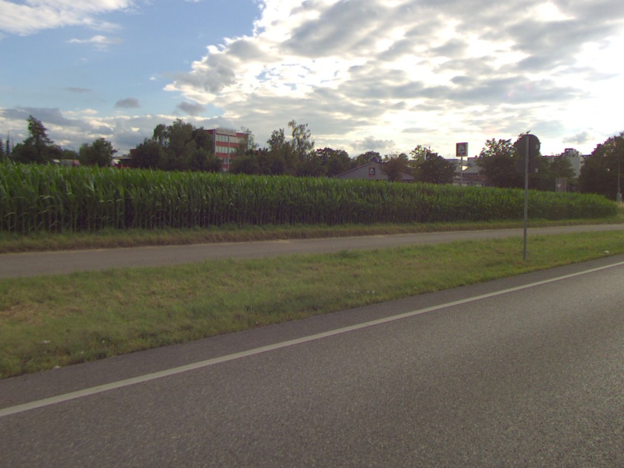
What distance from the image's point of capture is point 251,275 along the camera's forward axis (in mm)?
10461

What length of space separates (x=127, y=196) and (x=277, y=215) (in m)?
5.97

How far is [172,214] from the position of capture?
17.9m

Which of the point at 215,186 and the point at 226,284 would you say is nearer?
the point at 226,284

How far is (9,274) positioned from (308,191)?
11.8 meters

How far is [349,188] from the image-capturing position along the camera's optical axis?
2139 cm

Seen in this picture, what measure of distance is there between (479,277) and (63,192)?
1077cm

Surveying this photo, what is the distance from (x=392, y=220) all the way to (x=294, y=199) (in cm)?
600

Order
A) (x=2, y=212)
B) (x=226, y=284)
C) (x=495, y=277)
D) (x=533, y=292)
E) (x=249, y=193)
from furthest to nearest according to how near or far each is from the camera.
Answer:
(x=249, y=193), (x=2, y=212), (x=495, y=277), (x=226, y=284), (x=533, y=292)

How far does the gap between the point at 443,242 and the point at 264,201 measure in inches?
241

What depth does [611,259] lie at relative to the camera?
45.2ft

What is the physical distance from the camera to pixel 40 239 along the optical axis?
11979 mm

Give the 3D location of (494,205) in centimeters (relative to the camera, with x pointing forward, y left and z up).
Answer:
(2902, -984, 154)

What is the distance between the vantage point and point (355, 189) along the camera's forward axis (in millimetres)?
22073

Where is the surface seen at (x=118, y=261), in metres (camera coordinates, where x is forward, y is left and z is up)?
(11.18, 4.20, -0.58)

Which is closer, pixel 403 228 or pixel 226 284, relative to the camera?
pixel 226 284

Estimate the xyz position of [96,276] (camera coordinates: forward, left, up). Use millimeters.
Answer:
(9160, 3838, -737)

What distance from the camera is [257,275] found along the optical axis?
10476 mm

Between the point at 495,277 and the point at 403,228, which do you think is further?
the point at 403,228

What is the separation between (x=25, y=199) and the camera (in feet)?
41.1

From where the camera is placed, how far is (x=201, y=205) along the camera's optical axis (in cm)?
1613

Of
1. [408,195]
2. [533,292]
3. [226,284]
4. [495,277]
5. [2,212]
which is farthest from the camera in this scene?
[408,195]

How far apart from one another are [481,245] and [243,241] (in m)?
7.98
